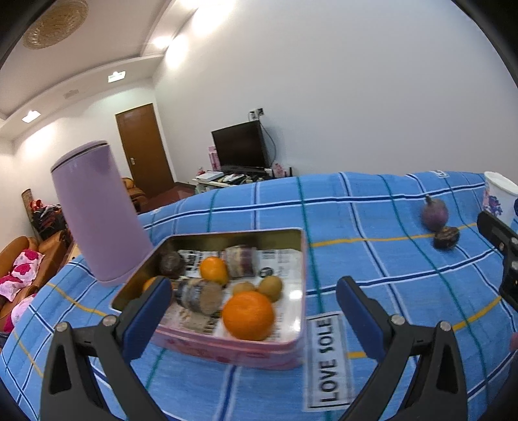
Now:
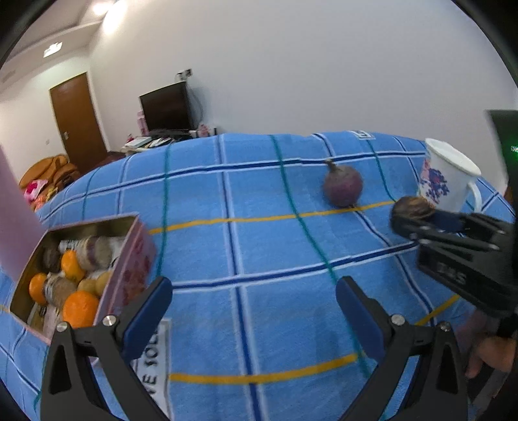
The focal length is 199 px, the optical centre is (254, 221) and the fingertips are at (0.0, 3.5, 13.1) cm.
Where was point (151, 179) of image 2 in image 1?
[288, 204]
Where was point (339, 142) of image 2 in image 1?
[426, 181]
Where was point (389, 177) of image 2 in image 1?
[461, 207]
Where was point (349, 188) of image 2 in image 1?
[441, 216]
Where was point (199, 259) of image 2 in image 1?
[351, 268]
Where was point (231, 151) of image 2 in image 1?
[355, 187]
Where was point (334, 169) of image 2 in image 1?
[430, 202]
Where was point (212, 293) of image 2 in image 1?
[370, 288]
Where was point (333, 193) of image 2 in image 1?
[431, 220]
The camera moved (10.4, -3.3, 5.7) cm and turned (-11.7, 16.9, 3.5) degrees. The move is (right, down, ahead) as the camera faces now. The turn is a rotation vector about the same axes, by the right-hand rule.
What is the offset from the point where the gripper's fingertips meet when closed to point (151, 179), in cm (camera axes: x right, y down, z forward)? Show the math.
Same point in image 1: (288, 204)
Lens distortion: too large to triangulate
Estimated depth ≈ 25.0 cm
Right of the camera ≈ -14.5 cm
Down from the camera ≈ -6.0 cm
From the fingertips = (right, down, depth) - fingertips = (-14.5, -6.0, 25.0) - (0.0, 3.5, 13.1) = (-14.5, -9.5, 11.9) cm
Between the fingers? no
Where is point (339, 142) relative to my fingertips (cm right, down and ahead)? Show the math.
Same point in image 1: (426, 181)
Lens distortion: too large to triangulate
Estimated depth ≈ 26.1 cm
Right of the camera ≈ 12.8 cm
Down from the camera ≈ -11.9 cm
From the fingertips = (right, down, depth) - fingertips = (12.8, -11.9, 26.1) - (0.0, 3.5, 13.1) = (12.8, -15.4, 13.0) cm
Between the fingers? no
